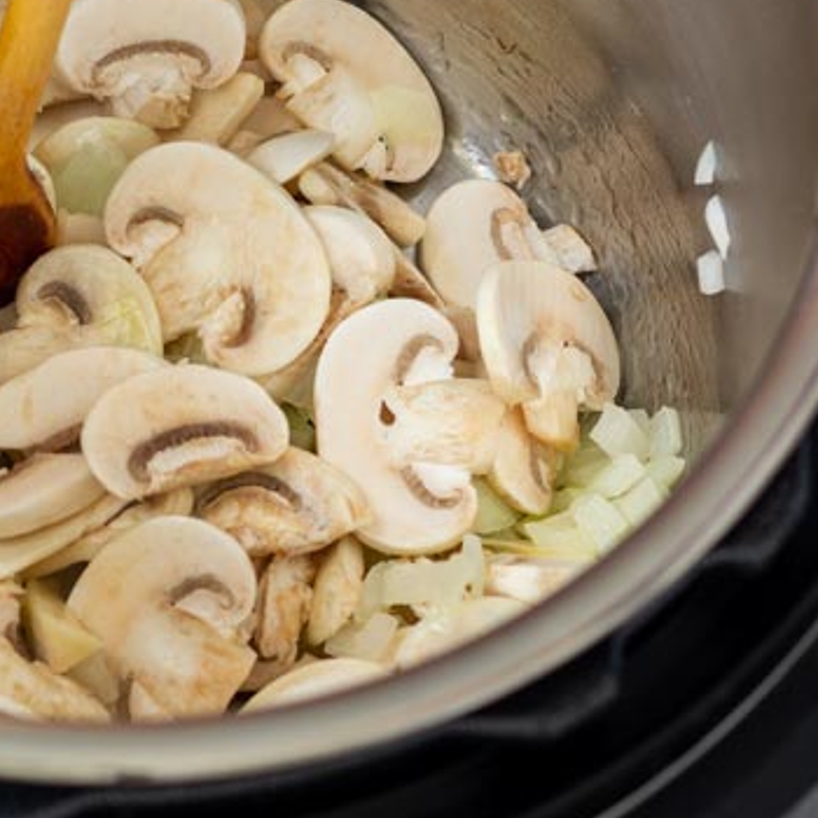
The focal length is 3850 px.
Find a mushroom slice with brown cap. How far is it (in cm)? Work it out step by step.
Pixel: (370, 419)
Edges: (368, 307), (412, 552)
Apparent size = √((412 − 368)² + (552 − 307)²) = 249 px
Physical size ≈ 3.9 cm
Depth = focal length × physical size ÷ apparent size = 3850 × 3.9 ÷ 249 = 60.3 cm
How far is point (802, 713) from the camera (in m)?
0.49
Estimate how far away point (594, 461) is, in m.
0.61
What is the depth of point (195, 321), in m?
0.62
